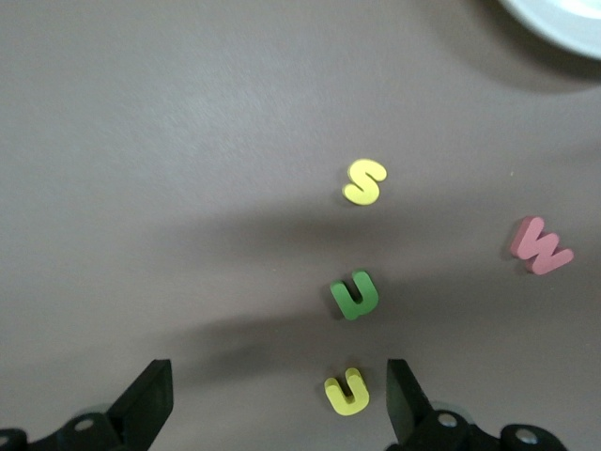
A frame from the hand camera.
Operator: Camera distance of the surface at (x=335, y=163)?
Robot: 8.0 inches
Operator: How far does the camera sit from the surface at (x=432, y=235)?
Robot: 8.4 inches
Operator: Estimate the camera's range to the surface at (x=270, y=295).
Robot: 8.4 inches
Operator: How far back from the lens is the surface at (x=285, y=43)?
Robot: 7.6 inches
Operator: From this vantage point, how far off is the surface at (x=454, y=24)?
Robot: 7.7 inches
